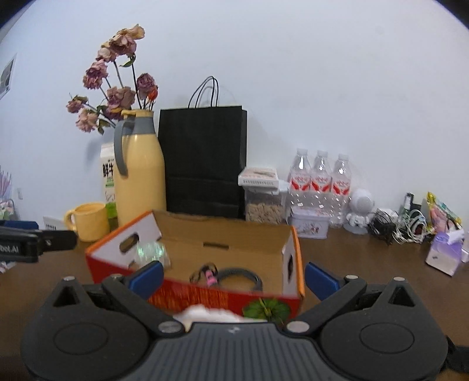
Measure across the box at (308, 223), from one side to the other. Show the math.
Real size ≈ 8.2 cm
Edges: (307, 238), (310, 207)
Size in pixels = √((310 − 307)² + (238 − 207)²) = 31 px
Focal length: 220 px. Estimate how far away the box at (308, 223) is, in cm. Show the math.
Depth = focal length × real size / size in pixels = 220 × 8.2 / 31 = 58.2 cm
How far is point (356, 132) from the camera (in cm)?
56.1
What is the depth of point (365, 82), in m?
0.500
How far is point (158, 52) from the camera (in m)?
0.585
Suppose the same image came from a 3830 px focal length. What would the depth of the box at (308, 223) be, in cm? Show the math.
Depth = focal length × real size / size in pixels = 3830 × 8.2 / 31 = 1013.1 cm
